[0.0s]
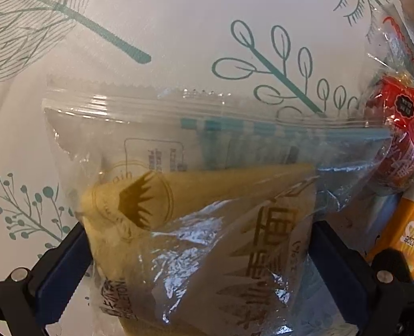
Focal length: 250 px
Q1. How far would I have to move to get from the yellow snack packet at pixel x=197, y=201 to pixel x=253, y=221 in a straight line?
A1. 2.2 cm

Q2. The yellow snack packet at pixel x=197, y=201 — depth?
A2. 8.8 cm

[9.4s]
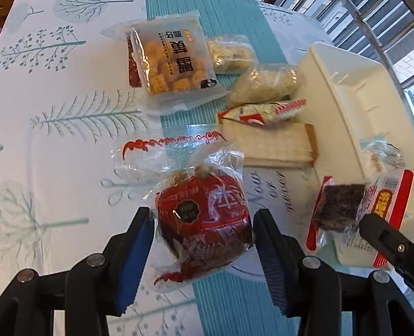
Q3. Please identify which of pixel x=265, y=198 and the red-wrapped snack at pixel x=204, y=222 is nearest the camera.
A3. the red-wrapped snack at pixel x=204, y=222

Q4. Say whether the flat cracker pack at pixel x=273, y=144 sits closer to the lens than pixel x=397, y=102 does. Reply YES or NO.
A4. YES

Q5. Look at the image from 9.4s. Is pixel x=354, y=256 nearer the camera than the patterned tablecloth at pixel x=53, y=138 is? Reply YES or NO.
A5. NO

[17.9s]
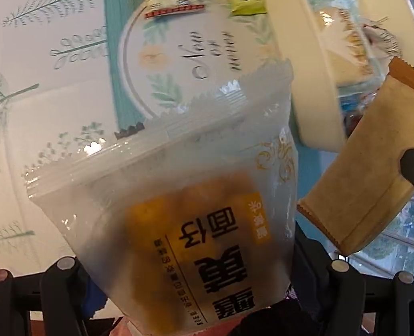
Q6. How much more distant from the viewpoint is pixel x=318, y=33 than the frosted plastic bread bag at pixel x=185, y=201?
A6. 11.4 cm

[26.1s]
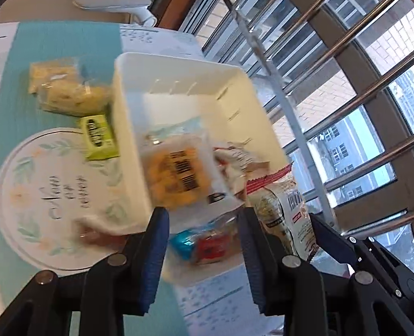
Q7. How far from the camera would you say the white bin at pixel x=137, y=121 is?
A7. 38.4 cm

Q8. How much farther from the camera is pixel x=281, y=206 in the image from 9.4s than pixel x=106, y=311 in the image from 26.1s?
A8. 22.9 cm

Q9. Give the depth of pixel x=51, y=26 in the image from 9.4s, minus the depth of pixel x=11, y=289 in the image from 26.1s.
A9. 5.5 cm

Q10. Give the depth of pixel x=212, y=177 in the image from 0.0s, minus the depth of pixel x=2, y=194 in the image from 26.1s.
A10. -14.7 cm

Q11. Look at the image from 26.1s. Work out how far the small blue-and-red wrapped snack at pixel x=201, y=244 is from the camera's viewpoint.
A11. 31.0 cm

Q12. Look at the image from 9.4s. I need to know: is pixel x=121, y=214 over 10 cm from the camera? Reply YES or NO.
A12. YES

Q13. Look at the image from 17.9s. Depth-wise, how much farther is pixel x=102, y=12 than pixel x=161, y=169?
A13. 15.9 cm

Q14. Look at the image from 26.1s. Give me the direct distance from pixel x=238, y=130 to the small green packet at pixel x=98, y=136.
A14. 26.1 cm

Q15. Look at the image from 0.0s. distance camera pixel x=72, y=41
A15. 9.5 cm

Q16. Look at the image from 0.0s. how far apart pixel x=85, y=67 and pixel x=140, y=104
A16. 3.4 cm

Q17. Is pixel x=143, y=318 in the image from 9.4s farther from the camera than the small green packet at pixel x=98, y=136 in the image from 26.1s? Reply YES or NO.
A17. NO

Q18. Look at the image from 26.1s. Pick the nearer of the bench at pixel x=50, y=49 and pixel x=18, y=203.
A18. pixel x=18, y=203

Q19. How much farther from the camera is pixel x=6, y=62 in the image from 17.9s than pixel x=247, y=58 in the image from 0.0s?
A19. 10.3 cm

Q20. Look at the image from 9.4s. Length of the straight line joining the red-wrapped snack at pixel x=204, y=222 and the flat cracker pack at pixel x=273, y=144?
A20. 19.9 cm

